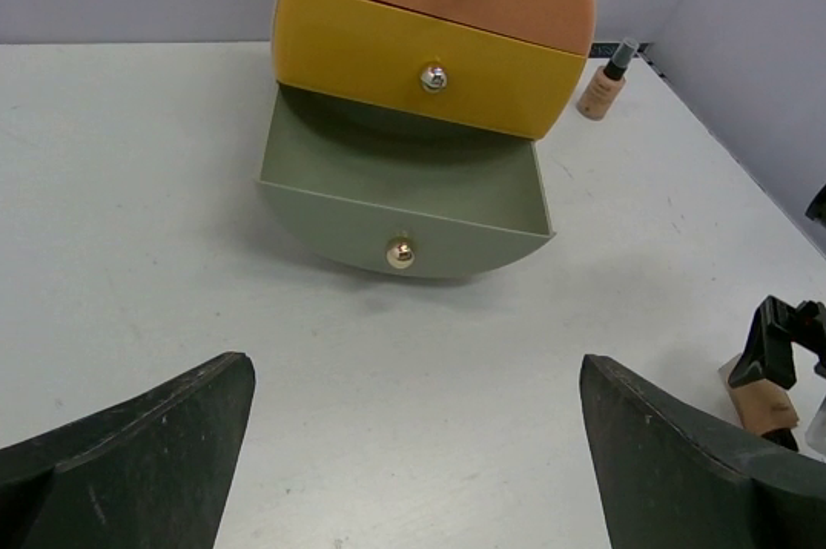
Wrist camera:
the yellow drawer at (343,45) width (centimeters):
7.4
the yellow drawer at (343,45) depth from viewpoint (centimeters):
42.4
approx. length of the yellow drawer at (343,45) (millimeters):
226
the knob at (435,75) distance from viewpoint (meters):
0.436
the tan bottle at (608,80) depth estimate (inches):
27.2
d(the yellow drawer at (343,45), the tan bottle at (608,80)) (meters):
0.384
